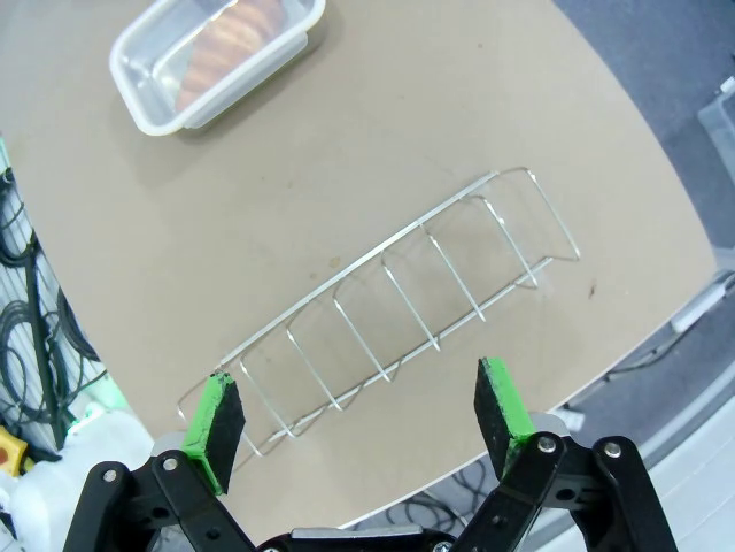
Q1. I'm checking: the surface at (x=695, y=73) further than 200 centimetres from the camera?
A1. No

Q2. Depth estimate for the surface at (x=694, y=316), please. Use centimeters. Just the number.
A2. 112

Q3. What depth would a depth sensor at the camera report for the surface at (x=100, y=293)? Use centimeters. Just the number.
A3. 39

